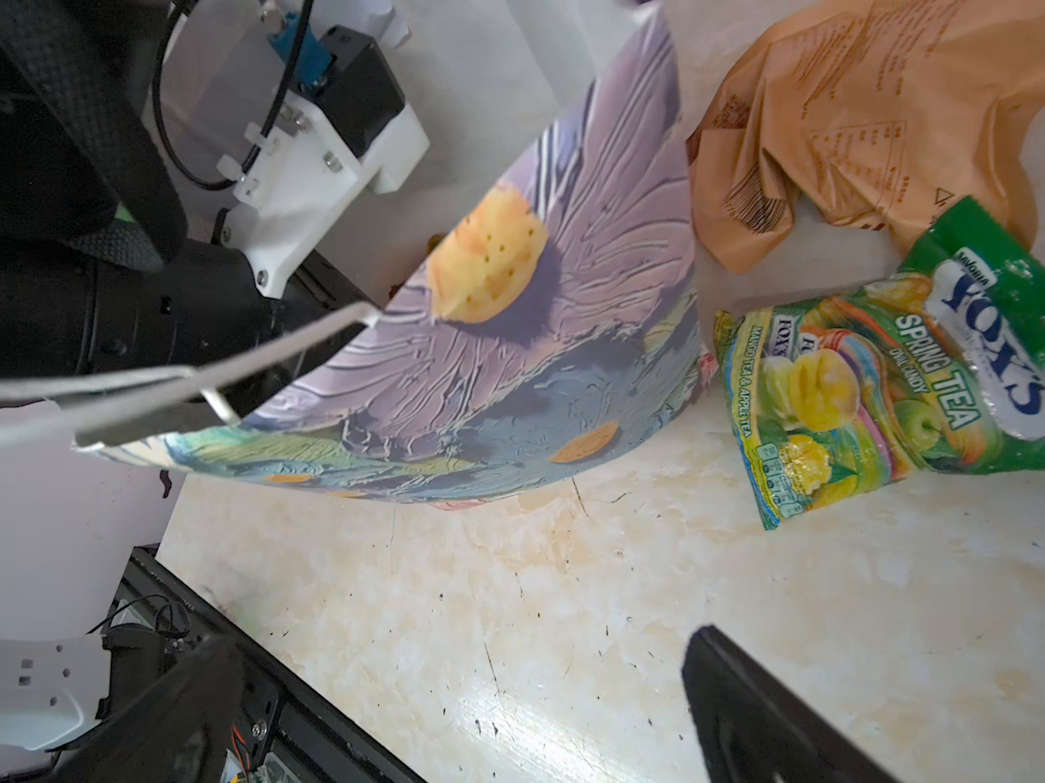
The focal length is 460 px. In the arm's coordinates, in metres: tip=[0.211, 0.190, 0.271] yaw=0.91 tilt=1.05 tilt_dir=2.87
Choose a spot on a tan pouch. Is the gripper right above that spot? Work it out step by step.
Tan pouch: pixel (856, 107)
Going straight down, the gripper lands at: (686, 644)
Error right in the picture ≈ 0.161 m
Error up in the picture ≈ 0.265 m
Picture right, in the arm's axes = (cos(yaw), sin(yaw)) = (cos(0.91), sin(0.91)) = (0.614, 0.790)
Picture up, in the arm's axes = (-sin(yaw), cos(yaw)) = (-0.790, 0.614)
Move = error right × picture right + error up × picture up = 0.161 × (0.614, 0.790) + 0.265 × (-0.790, 0.614) = (-0.110, 0.290) m
Target = tip + move = (0.211, 0.190) + (-0.110, 0.290) = (0.101, 0.480) m
Distance to move = √((-0.110)² + 0.290²) = 0.310 m
Lined up (within 0.02 m)? 0.310 ≥ 0.02, so no
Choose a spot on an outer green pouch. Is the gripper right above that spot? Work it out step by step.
Outer green pouch: pixel (891, 399)
Going straight down, the gripper lands at: (686, 644)
Error right in the picture ≈ 0.126 m
Error up in the picture ≈ 0.103 m
Picture right, in the arm's axes = (cos(yaw), sin(yaw)) = (cos(0.91), sin(0.91)) = (0.614, 0.790)
Picture up, in the arm's axes = (-sin(yaw), cos(yaw)) = (-0.790, 0.614)
Move = error right × picture right + error up × picture up = 0.126 × (0.614, 0.790) + 0.103 × (-0.790, 0.614) = (-0.004, 0.163) m
Target = tip + move = (0.211, 0.190) + (-0.004, 0.163) = (0.207, 0.353) m
Distance to move = √((-0.004)² + 0.163²) = 0.163 m
Lined up (within 0.02 m)? 0.163 ≥ 0.02, so no
